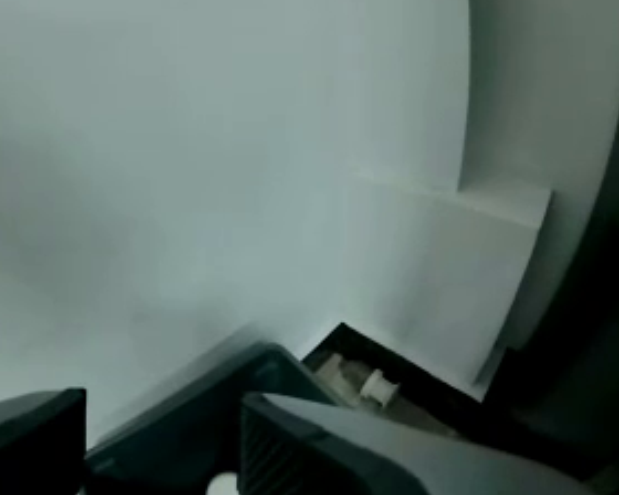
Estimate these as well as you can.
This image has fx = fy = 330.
Input: At what distance from the camera does the point at x=427, y=71 appear?
Output: 0.368 meters.
Input: Give the depth of the point at x=399, y=301 relative to the camera.
Output: 0.561 meters.
Input: Say which is nearer to the lens: the white wall located at x=9, y=16 or the point at x=469, y=272.
Output: The white wall located at x=9, y=16.
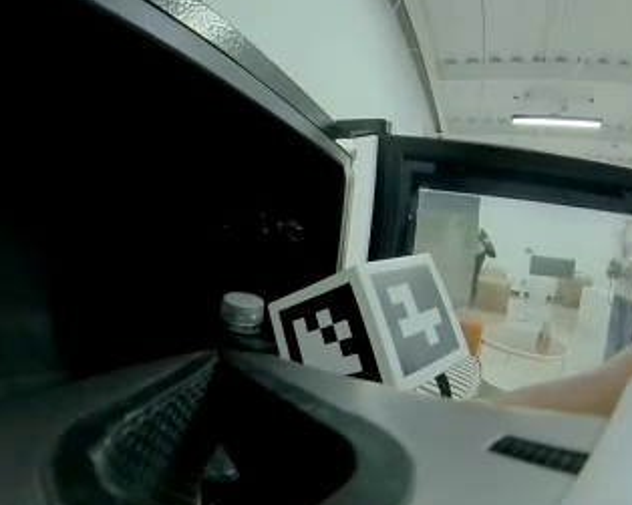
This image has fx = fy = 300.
Input: At what distance from the camera does the point at x=393, y=238 appear?
Output: 0.297 meters.
Input: Give the depth of the point at x=321, y=302 relative to the camera.
Output: 0.191 meters.
Input: Say which is nearer to the lens: the point at x=439, y=198 or the point at x=335, y=320.
Output: The point at x=335, y=320.
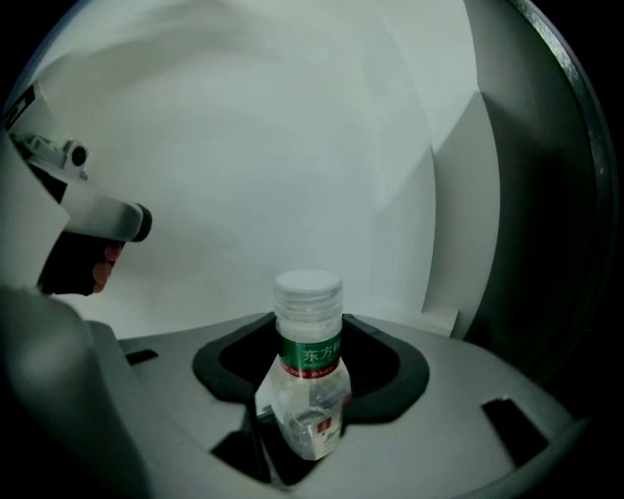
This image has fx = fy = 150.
Input: At what distance from the camera does the point at x=387, y=127 appear?
Output: 0.330 meters.
Input: Give the depth of the point at x=403, y=196 relative to the camera.
Output: 0.353 meters.
Input: Say which is nearer to the lens: the point at x=368, y=184 or the point at x=253, y=170.
Output: The point at x=253, y=170.
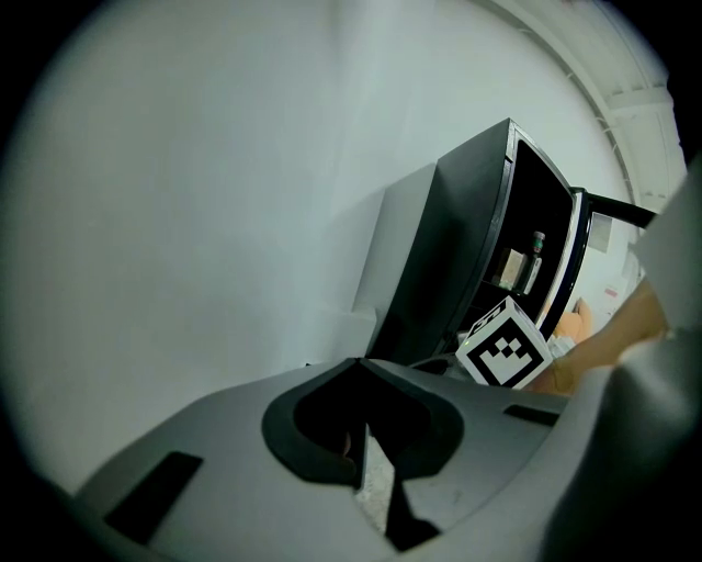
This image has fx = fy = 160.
Input: At what distance from the camera does the point at x=411, y=193 appear?
Output: 0.564 meters.
Input: Give the depth of the black fridge located at x=450, y=254 relative to the camera.
Output: 0.387 meters.
Input: Say which is nearer to the lens: the point at x=440, y=299 or the point at x=381, y=324.
Output: The point at x=440, y=299.
